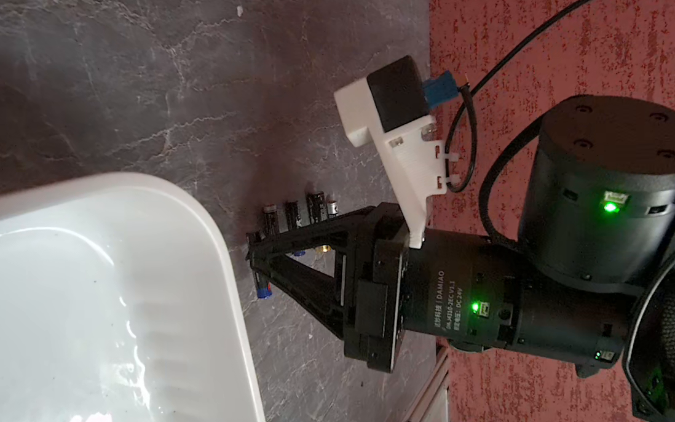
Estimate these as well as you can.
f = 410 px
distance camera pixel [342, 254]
It's about 0.23m away.
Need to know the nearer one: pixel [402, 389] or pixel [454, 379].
It's pixel [402, 389].
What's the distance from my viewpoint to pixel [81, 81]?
That's 0.19m.
